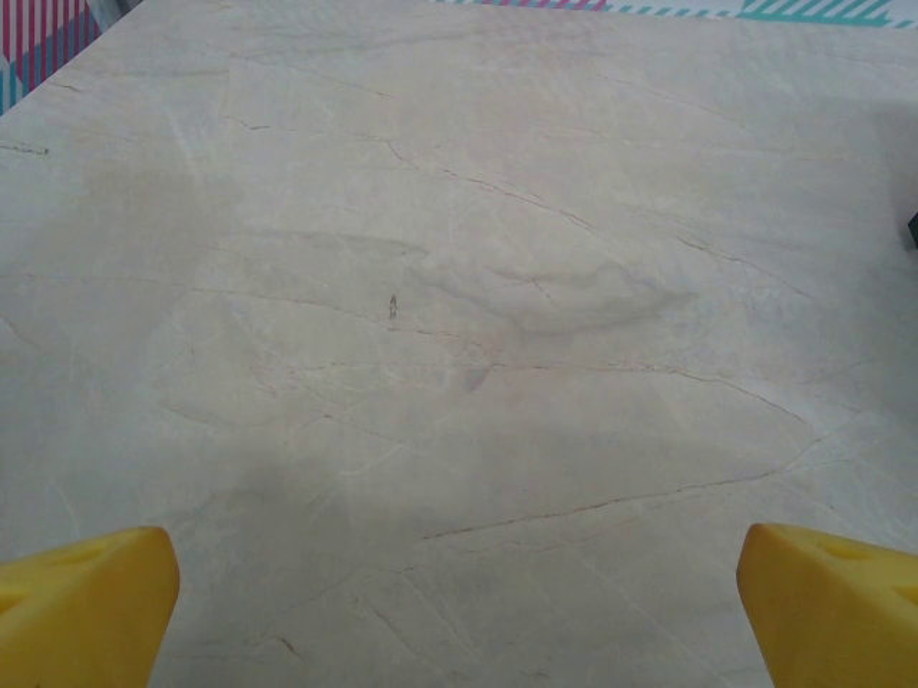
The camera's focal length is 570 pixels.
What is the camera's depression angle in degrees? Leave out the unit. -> 52
